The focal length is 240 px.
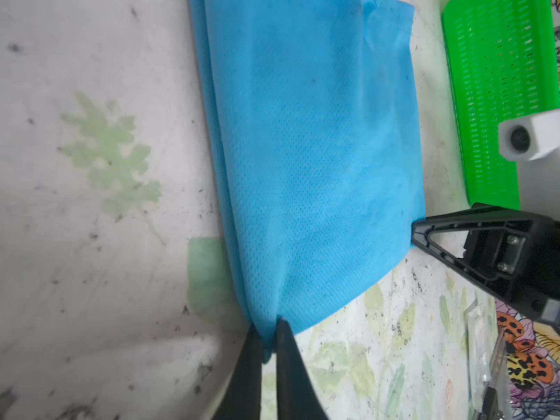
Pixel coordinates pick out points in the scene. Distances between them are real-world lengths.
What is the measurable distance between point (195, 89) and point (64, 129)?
0.138 feet

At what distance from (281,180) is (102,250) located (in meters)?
0.064

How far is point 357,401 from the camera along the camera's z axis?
0.150 metres

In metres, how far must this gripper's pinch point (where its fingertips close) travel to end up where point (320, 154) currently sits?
0.075

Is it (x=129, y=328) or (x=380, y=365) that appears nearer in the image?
(x=129, y=328)

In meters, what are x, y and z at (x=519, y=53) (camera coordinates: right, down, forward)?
(0.292, -0.179, 0.293)

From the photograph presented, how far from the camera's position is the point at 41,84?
0.192ft

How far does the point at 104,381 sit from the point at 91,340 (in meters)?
0.012

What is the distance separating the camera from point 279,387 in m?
0.078

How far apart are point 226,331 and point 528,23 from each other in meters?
0.440

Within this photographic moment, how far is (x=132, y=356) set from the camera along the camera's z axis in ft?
0.231

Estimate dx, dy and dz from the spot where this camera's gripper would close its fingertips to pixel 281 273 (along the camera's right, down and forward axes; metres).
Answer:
(0.004, -0.024, 0.001)

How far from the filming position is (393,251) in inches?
6.68

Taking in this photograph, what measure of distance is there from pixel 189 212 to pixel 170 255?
0.015 meters

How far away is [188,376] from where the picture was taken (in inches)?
3.20

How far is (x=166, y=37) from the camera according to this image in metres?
0.080

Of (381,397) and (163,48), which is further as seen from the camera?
(381,397)

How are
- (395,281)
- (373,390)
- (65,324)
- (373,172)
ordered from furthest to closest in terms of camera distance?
(395,281) → (373,390) → (373,172) → (65,324)

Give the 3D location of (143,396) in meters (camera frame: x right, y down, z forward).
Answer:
(-0.042, 0.053, 0.072)

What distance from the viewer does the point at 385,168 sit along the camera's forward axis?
5.89 inches

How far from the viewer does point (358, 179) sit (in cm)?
12.6

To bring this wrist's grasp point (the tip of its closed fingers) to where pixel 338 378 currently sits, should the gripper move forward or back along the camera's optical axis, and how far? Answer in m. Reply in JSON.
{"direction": "forward", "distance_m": 0.041}

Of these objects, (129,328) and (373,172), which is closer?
(129,328)

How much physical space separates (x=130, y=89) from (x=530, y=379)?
850 mm

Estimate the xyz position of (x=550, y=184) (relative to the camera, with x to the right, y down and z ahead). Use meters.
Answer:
(0.206, -0.019, 0.186)

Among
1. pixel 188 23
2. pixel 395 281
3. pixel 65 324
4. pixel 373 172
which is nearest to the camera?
pixel 65 324

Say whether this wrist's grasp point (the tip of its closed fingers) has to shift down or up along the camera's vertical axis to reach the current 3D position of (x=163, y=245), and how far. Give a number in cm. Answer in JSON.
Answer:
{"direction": "up", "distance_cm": 3.7}
